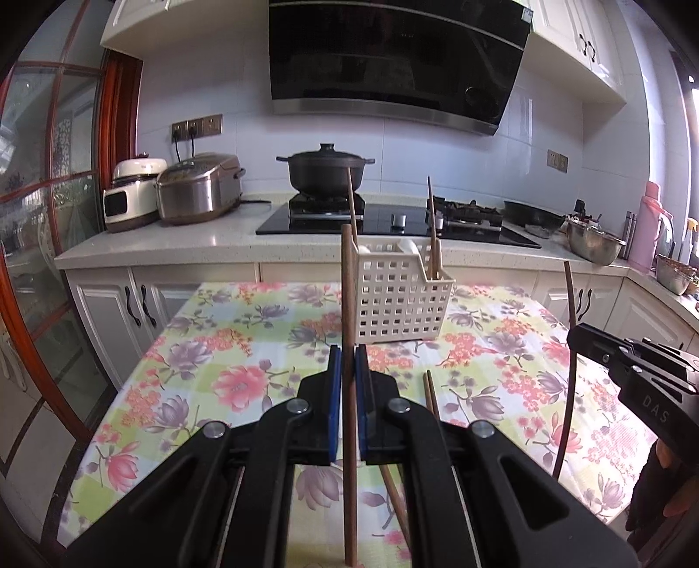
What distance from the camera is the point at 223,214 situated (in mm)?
818

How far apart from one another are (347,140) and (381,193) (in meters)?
0.26

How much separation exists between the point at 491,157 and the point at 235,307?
3.918ft

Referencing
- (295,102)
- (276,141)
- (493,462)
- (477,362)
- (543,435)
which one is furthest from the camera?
(276,141)

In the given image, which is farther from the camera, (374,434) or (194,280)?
(194,280)

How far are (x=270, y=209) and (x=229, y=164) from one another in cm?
21.5

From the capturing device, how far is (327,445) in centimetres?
6.4

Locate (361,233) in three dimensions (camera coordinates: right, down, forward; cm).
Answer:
(2.9, -12.5, 61.5)

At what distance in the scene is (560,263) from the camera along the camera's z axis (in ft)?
1.92

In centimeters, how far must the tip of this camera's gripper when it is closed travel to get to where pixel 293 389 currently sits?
21.7

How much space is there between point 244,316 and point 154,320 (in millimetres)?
396

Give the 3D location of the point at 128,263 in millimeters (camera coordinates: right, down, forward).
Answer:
(-560, -62, 517)

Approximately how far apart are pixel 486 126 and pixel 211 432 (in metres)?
1.21

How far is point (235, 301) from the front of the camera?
506mm

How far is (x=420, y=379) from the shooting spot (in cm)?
33.8

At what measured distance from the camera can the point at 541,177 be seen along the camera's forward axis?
1040 mm

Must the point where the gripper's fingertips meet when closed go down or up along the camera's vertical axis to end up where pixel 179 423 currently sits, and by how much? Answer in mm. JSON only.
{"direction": "down", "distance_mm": 125}

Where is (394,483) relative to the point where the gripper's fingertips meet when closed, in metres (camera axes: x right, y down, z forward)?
(0.044, 0.151, 0.073)

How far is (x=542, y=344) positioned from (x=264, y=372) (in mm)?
476

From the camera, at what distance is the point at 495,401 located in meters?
0.29

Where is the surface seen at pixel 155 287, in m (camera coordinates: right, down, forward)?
(-0.507, -0.001, 0.578)

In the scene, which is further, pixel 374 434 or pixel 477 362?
pixel 477 362

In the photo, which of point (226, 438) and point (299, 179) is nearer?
point (226, 438)

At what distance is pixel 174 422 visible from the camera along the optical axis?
24.0 centimetres

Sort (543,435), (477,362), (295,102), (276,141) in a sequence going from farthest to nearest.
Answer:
1. (276,141)
2. (295,102)
3. (477,362)
4. (543,435)

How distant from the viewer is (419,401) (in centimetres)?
30.2

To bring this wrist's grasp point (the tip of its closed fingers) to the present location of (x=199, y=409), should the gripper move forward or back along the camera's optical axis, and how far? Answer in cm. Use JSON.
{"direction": "forward", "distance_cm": 13.6}
